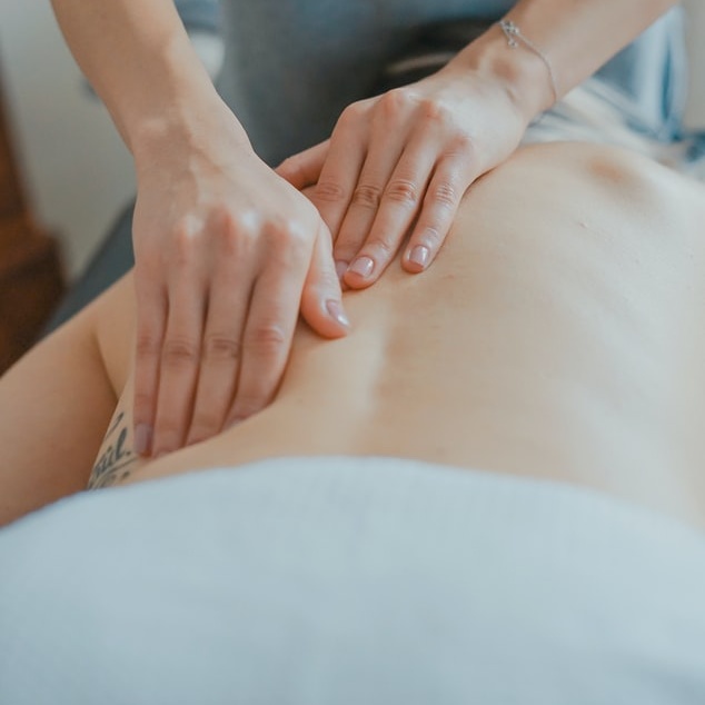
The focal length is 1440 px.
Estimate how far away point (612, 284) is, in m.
0.614
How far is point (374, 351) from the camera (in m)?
0.587
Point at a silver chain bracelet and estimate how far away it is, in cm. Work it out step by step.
Pixel: (527, 42)
Opposite edges: (503, 20), (557, 100)
Size in pixels = √((557 - 503)² + (100 - 20)²) = 97 px
True size ≈ 5.5 cm
Distance = focal length · true size / size in pixels = 1440 · 5.5 / 97 = 81.6 cm
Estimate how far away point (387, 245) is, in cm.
65.0
